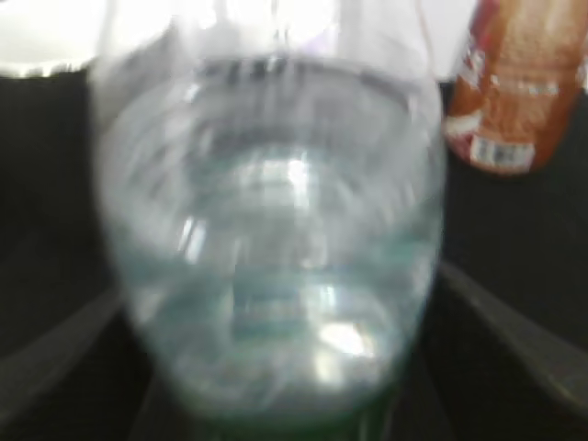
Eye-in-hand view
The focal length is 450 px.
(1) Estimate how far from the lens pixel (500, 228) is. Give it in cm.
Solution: 18.9 centimeters
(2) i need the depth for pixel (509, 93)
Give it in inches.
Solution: 7.7 inches
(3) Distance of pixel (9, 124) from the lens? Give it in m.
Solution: 0.135 meters
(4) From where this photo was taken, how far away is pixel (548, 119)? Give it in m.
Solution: 0.197 meters
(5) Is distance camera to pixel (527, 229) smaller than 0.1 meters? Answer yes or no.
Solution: no
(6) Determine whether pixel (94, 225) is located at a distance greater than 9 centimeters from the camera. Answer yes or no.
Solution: yes
